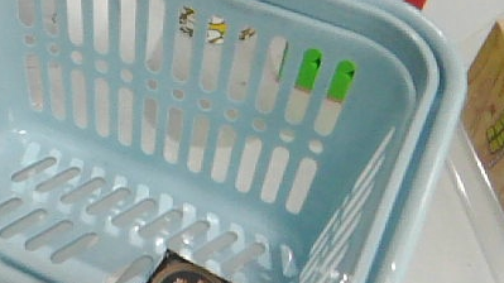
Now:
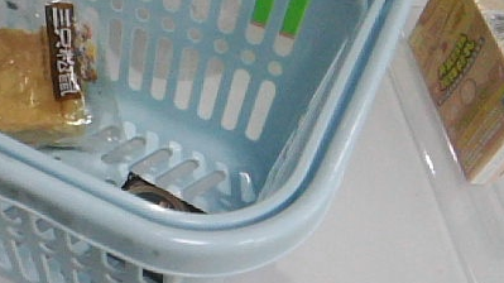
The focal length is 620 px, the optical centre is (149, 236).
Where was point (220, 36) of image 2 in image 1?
[258, 116]
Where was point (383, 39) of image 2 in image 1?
[433, 139]
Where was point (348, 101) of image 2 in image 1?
[399, 211]
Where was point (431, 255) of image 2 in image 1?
out of view
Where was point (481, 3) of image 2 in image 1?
out of view
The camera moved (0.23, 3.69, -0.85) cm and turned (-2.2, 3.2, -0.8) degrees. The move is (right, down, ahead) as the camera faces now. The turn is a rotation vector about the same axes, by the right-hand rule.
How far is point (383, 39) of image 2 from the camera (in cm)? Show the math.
Match in image 1: (433, 139)
Lens distortion: small
Without the rotation = (433, 139) rotated by (2.2, -3.2, 0.8) degrees = (395, 121)
Disparity in y = 121 - 39 = 82 px
Pixels from centre = 121 - 236 = -115 px
Depth = (focal length * move down - pixels from centre * move ahead) / disparity = (620 * 3.69 - (-115) * (-0.85)) / 82 = (2287.8 - 97.75) / 82 = 2190.05 / 82 = 26.7 cm
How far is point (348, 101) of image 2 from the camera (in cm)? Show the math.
Match in image 1: (399, 211)
Lens distortion: small
Without the rotation = (399, 211) rotated by (2.2, -3.2, 0.8) degrees = (361, 191)
Disparity in y = 191 - 101 = 90 px
Pixels from centre = 191 - 236 = -45 px
Depth = (focal length * move down - pixels from centre * move ahead) / disparity = (620 * 3.69 - (-45) * (-0.85)) / 90 = (2287.8 - 38.25) / 90 = 2249.55 / 90 = 25.0 cm
